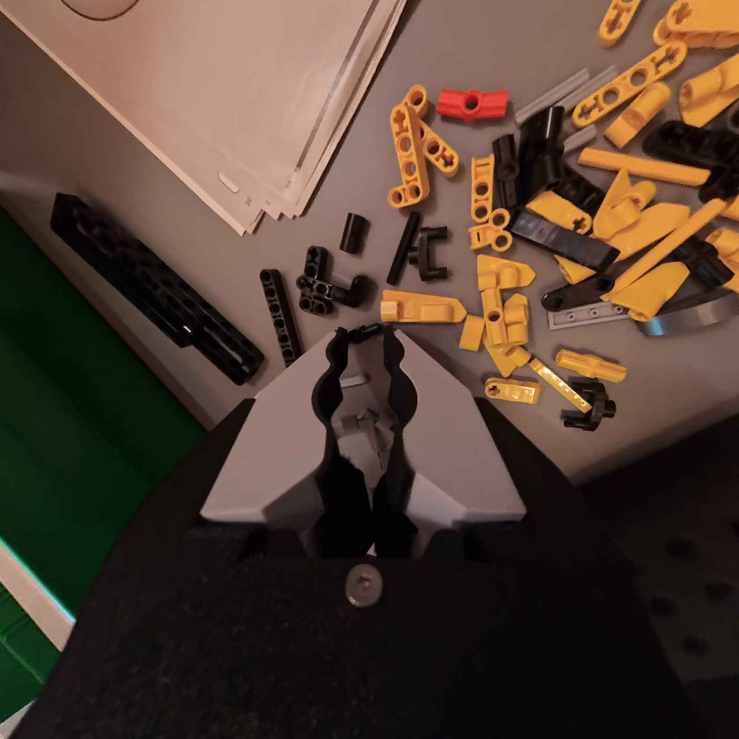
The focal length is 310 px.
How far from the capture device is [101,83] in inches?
6.15

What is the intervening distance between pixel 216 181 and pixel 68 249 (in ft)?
0.407

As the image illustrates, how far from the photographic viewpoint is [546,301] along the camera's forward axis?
124mm

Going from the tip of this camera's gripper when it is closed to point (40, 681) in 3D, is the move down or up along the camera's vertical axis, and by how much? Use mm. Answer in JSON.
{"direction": "down", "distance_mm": 232}

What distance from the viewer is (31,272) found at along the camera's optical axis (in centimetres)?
18.8

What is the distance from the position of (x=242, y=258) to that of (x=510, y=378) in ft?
0.488

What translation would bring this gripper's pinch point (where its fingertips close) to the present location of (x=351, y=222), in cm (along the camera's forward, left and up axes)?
(-1.5, 0.8, 5.1)

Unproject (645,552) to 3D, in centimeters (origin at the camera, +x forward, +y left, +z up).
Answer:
(12.7, -11.3, -7.5)

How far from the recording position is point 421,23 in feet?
0.376

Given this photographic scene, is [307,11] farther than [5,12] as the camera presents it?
No

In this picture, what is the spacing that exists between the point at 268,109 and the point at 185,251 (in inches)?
3.31

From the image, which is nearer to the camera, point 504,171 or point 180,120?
point 504,171

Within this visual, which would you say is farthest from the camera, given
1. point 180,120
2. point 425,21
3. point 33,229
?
point 33,229

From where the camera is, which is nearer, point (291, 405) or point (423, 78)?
point (291, 405)

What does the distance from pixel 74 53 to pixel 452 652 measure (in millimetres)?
278

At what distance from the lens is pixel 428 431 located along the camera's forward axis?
0.084m

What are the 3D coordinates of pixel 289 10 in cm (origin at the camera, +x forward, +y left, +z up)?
(12.3, 3.2, 14.2)

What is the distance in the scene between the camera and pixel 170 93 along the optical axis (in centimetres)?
14.7

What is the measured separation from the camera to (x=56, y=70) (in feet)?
0.531

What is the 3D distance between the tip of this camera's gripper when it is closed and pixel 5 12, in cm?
25.2

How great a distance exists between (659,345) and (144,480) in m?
0.242

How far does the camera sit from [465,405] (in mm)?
94

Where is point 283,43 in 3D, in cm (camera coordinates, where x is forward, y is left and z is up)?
(12.7, 3.5, 13.3)

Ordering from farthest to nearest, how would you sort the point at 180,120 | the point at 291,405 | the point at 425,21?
the point at 180,120 → the point at 425,21 → the point at 291,405

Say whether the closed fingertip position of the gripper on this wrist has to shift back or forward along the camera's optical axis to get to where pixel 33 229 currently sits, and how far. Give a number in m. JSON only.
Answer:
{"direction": "forward", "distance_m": 0.048}

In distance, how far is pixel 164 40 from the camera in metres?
0.141

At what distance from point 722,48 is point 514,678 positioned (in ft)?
0.573
